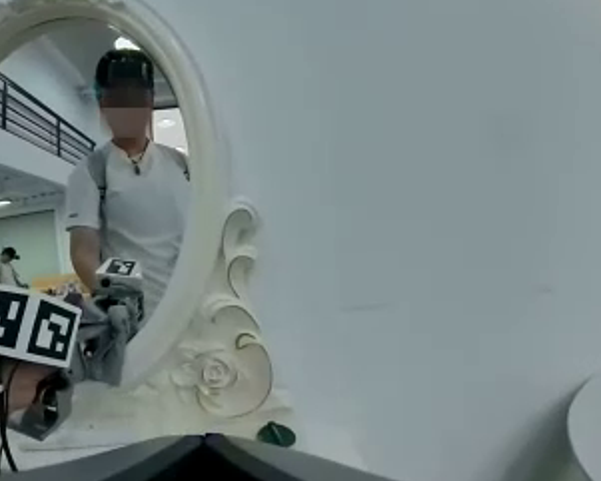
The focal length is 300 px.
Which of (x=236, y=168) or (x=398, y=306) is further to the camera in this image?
(x=398, y=306)

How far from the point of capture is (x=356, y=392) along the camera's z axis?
0.466 m

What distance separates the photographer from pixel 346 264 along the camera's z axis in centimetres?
45.4

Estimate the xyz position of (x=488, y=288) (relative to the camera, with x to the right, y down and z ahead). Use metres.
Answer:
(0.347, 0.075, 0.543)

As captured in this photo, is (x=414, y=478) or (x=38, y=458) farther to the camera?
(x=414, y=478)

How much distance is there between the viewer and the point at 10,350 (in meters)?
0.163

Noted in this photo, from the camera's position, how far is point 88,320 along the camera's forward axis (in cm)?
33.2

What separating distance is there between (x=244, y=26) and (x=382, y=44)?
0.720 ft

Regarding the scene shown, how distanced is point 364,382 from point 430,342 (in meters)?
0.135

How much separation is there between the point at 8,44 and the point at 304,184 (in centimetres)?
54.7

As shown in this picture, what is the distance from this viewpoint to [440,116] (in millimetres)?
507

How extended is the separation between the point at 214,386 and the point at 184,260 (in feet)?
0.596

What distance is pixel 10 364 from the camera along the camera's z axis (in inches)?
6.92

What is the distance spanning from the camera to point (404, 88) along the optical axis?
0.487 m

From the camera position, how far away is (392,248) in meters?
0.476

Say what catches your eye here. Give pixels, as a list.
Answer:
- mirror (68, 190)

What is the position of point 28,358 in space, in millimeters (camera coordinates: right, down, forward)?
(-227, 96, 174)
